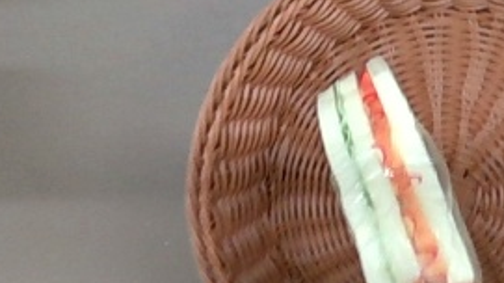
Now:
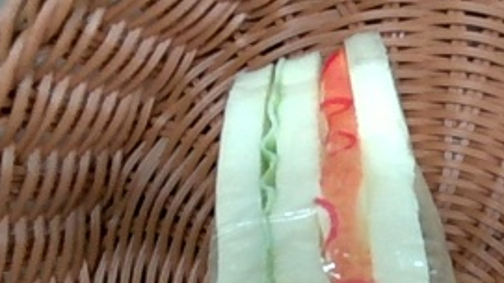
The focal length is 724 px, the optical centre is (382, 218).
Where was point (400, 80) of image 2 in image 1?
[399, 74]
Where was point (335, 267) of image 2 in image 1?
[389, 172]
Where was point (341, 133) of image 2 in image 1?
[376, 111]
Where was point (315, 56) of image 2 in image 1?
[353, 75]
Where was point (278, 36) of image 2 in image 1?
[330, 68]
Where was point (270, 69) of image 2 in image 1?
[332, 88]
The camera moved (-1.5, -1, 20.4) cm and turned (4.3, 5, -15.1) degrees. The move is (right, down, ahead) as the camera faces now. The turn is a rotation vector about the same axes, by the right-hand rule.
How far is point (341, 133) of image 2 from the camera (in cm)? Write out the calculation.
Match in image 1: (376, 111)
Lens distortion: small
With the camera's turn undone = (376, 111) rotated by (-4.3, -5, 15.1) degrees = (335, 159)
Disparity in y = 159 - 133 = 26 px
Pixels from centre = 159 - 218 = -59 px
Depth = (focal length * move down - pixels from centre * move ahead) / disparity = (724 * (-1) - (-59) * 20.4) / 26 = (-724 - (-1203.6)) / 26 = 479.6 / 26 = 18.4 cm
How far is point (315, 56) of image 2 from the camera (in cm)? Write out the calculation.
Match in image 1: (353, 75)
Lens distortion: small
With the camera's turn undone = (353, 75) rotated by (-4.3, -5, 15.1) degrees = (322, 119)
Disparity in y = 119 - 56 = 63 px
Pixels from centre = 119 - 218 = -99 px
Depth = (focal length * move down - pixels from centre * move ahead) / disparity = (724 * (-1) - (-99) * 20.4) / 63 = (-724 - (-2019.6)) / 63 = 1295.6 / 63 = 20.6 cm
